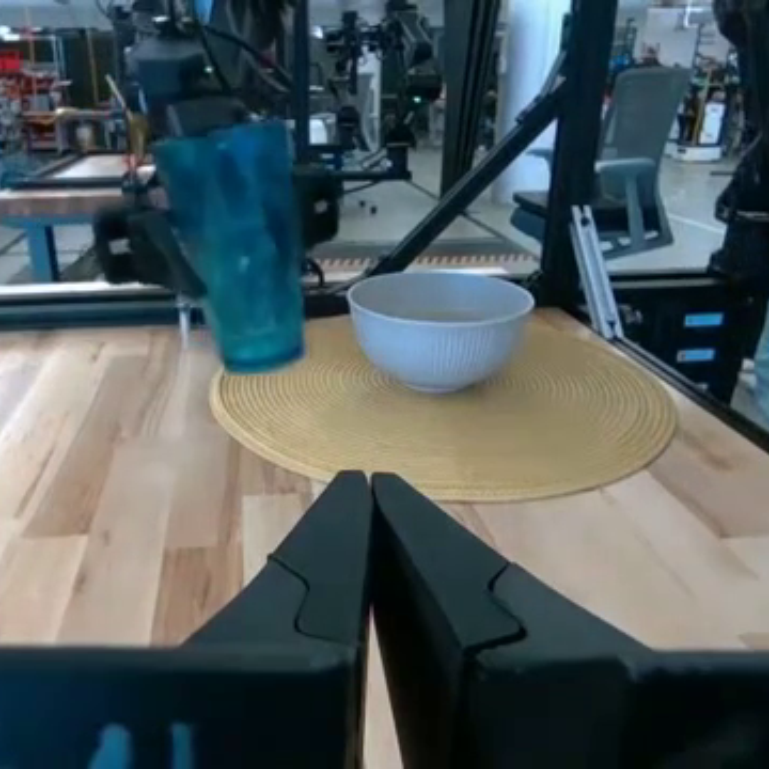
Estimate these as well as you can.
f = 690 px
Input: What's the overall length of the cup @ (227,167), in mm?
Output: 156 mm
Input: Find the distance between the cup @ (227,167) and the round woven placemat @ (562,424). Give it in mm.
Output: 308 mm
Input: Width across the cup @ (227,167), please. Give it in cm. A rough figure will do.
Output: 7 cm
